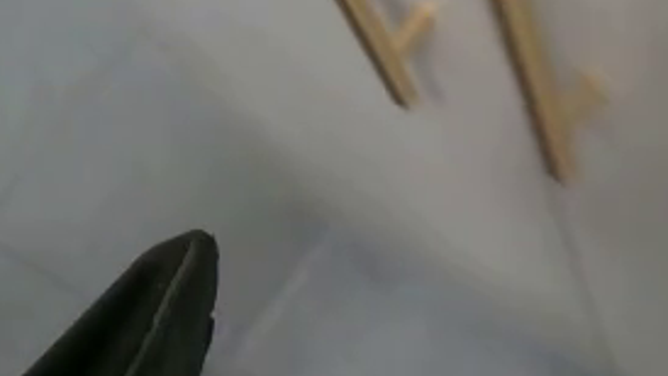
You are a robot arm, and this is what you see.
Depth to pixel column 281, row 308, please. 100.8 centimeters
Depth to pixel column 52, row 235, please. 76.4 centimeters
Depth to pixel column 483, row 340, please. 88.2 centimeters
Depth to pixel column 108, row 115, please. 75.4 centimeters
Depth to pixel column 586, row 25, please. 28.5 centimeters
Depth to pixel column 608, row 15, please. 27.2 centimeters
